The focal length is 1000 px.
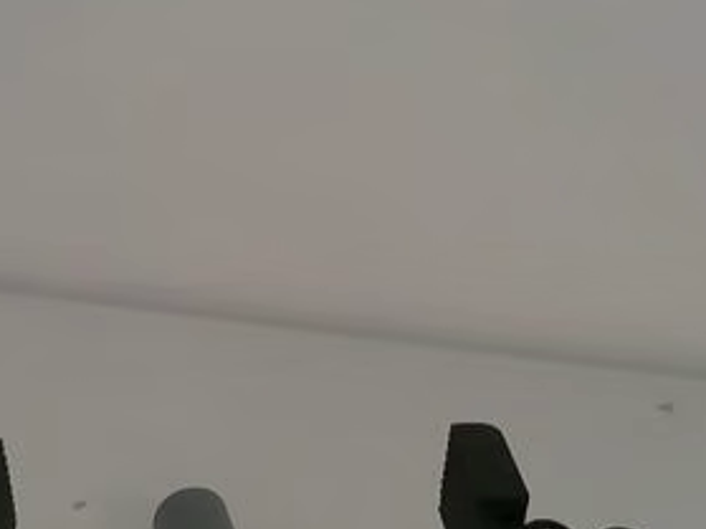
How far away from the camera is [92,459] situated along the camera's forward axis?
38.6 centimetres

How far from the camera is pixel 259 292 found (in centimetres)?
49.2

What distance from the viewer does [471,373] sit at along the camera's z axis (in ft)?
1.559

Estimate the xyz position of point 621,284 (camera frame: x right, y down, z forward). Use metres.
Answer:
(0.120, 0.010, 0.477)

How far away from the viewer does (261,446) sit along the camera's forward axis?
0.408 metres

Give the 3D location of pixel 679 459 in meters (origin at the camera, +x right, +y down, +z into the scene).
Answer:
(0.135, 0.083, 0.436)

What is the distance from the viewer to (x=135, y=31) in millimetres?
432

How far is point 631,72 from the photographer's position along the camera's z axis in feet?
1.412

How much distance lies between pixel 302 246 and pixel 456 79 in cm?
10.4

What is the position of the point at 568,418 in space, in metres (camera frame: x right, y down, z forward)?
(0.093, 0.069, 0.452)

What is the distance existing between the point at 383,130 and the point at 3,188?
185 mm

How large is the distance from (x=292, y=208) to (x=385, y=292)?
0.202ft

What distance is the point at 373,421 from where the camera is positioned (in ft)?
1.418

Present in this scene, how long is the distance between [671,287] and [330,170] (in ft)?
0.533

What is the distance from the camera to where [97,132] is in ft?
1.495

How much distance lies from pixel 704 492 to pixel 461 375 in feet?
0.369

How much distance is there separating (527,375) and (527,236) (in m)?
0.065

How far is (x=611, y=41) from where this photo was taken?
0.425 metres
